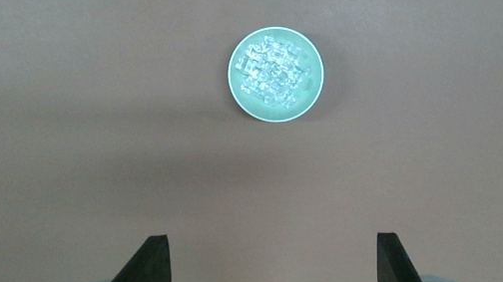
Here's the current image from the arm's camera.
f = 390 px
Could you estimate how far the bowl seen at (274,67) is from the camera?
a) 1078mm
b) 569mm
b)
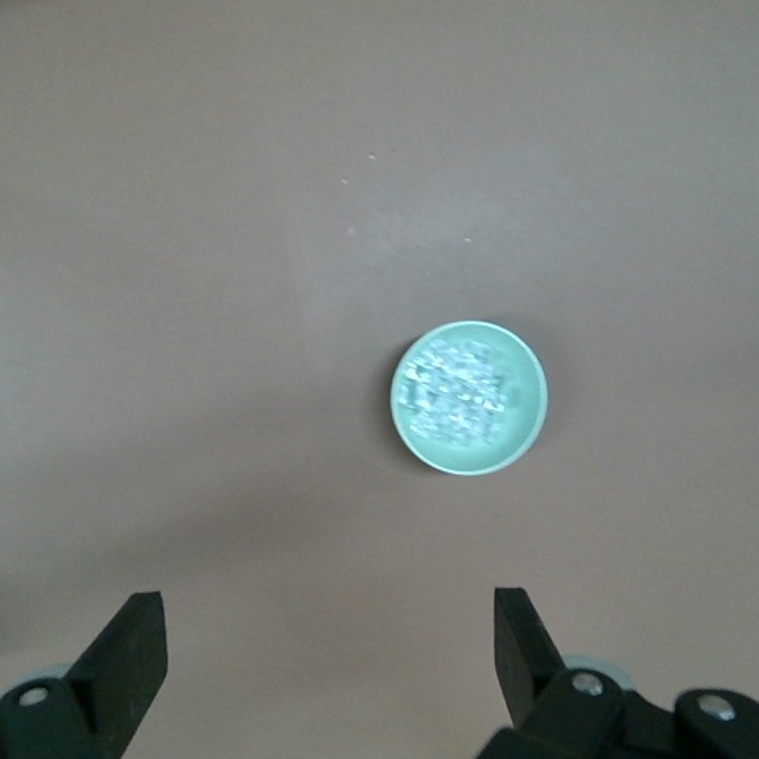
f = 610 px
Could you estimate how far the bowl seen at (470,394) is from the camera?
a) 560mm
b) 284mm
a)
